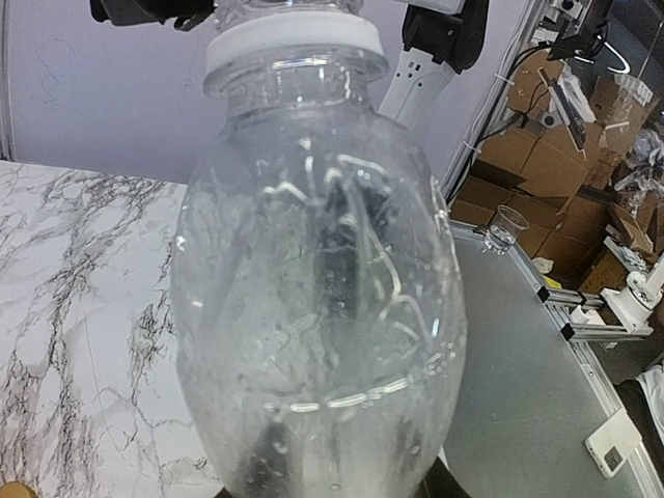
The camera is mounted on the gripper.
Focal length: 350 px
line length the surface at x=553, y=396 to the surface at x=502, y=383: 10.8 cm
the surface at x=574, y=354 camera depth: 55.7 cm
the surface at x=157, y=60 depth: 50.4 cm
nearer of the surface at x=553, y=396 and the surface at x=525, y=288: the surface at x=553, y=396
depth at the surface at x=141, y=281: 40.1 cm
